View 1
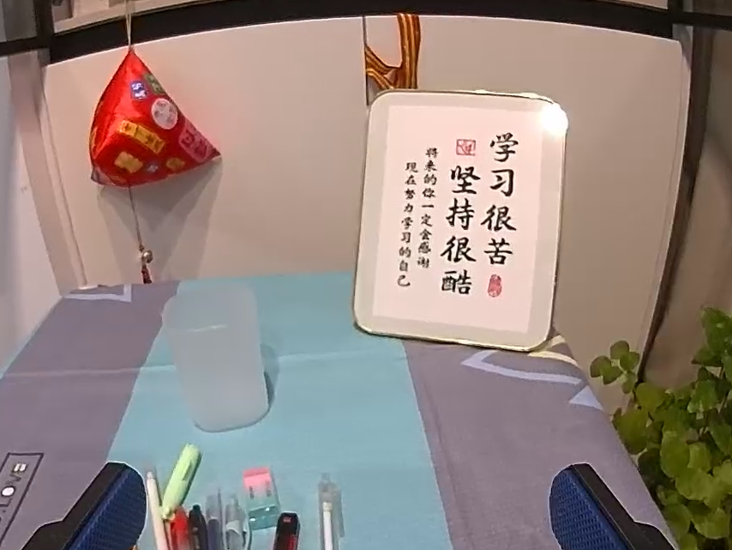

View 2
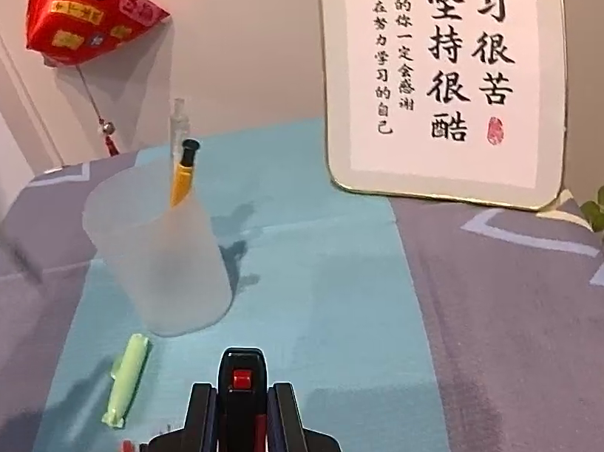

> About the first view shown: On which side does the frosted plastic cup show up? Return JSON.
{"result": "left"}
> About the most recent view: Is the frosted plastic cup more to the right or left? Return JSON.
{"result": "left"}
